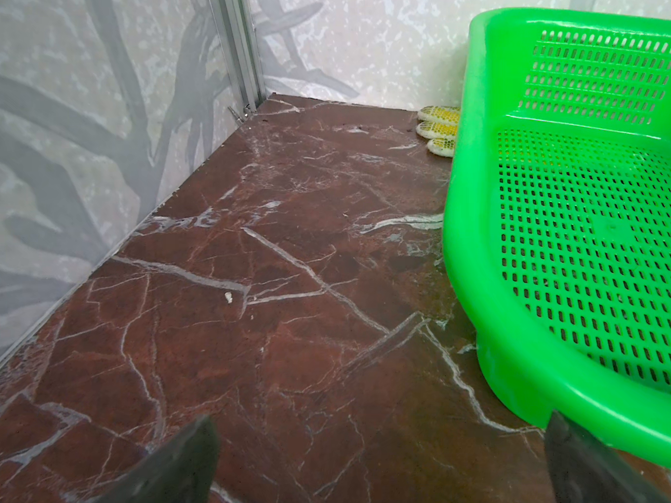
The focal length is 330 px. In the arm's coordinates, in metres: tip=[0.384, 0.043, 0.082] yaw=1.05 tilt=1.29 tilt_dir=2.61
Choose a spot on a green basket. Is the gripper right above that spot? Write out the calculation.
Green basket: pixel (646, 224)
Spot straight below the gripper: (374, 495)
Offset right in the image ≈ 0.218 m
Offset up in the image ≈ 0.167 m
Image right, in the arm's axes = (cos(yaw), sin(yaw)) = (cos(1.05), sin(1.05)) = (0.498, 0.867)
Image up, in the arm's axes = (-sin(yaw), cos(yaw)) = (-0.867, 0.498)
Move = offset right × image right + offset up × image up = 0.218 × (0.498, 0.867) + 0.167 × (-0.867, 0.498) = (-0.036, 0.272) m
Goal = tip + move = (0.384, 0.043) + (-0.036, 0.272) = (0.348, 0.315) m
Distance to move = √((-0.036)² + 0.272²) = 0.274 m
Lined up (within 0.02 m)? 0.274 ≥ 0.02, so no
